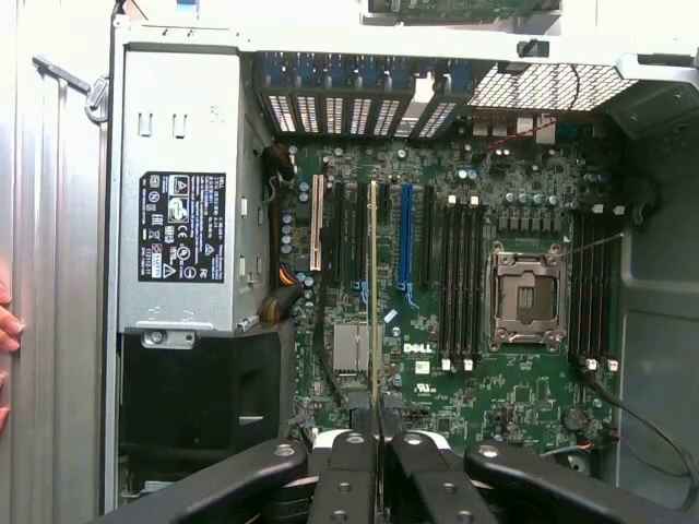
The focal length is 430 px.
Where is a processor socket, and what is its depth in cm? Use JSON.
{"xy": [526, 300], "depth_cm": 40.2}
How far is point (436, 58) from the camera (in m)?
0.252
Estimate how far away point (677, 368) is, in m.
0.338
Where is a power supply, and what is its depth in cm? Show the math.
Position in the image: (180, 230)
Edges: (193, 56), (193, 331)
Apparent size = 331 - 56 = 275 px
Physical size ≈ 16.0 cm
Distance = focal length * physical size / apparent size = 430 * 16.0 / 275 = 25.0 cm
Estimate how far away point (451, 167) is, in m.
0.401
